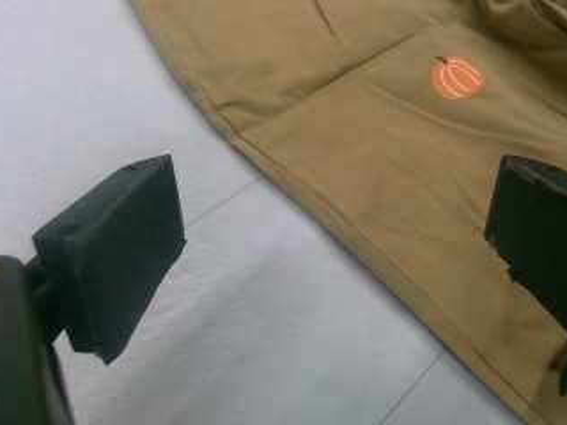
Does the part of the tan cloth at (378, 124) fall inside the left half of the frame?
A) yes
B) no
B
If this photo were placed immediately to the right of another photo, would the tan cloth at (378, 124) be closer to the join than to this photo's outer edge?
A) yes
B) no
B
